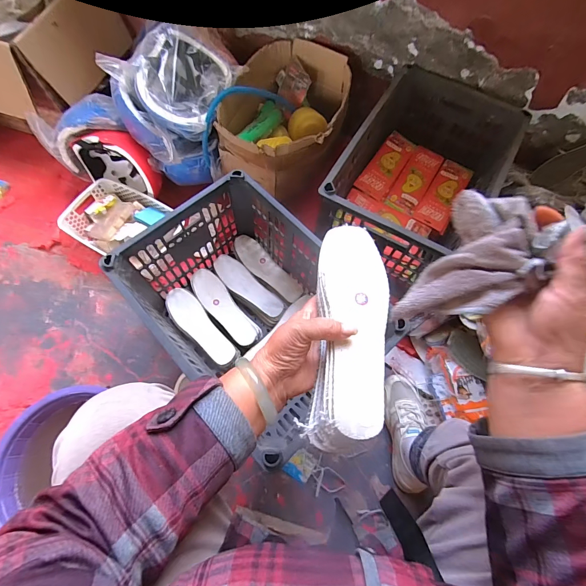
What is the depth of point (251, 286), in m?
0.830
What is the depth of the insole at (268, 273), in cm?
84.8
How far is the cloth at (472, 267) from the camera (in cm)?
29.5
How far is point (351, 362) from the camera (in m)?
0.337
